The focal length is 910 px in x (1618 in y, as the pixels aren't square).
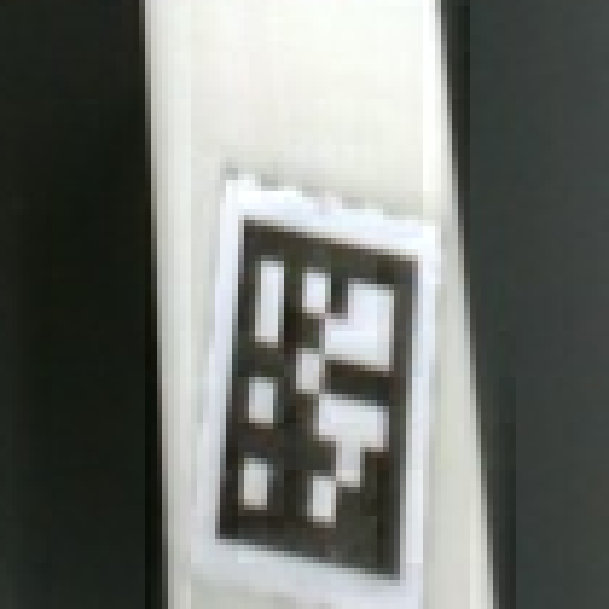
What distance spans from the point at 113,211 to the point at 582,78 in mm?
74

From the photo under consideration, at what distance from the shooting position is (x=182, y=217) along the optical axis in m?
0.103

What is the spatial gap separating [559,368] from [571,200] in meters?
0.015

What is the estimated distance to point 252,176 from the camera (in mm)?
103

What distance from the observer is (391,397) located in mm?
101

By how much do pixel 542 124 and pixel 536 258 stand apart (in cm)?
1.2

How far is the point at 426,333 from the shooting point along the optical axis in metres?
0.102

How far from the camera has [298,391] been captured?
0.101 m

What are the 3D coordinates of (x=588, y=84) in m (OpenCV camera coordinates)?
(0.045, -0.019, 0.141)

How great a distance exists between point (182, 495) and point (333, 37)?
0.110ft

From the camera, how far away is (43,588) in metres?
0.134

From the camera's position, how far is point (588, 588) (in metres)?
0.134

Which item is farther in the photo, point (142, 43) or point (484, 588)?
point (142, 43)

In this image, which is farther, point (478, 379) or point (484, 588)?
point (478, 379)

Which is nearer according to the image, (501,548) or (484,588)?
(484,588)

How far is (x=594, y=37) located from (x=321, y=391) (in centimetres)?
6.7

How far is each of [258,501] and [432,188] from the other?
2.8 centimetres

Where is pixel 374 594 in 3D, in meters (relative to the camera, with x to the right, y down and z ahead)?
(0.007, 0.017, 0.099)

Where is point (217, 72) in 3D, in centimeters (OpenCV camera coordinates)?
(-1.0, -1.5, 10.4)

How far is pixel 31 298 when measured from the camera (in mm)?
138

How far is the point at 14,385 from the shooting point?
13.7 cm
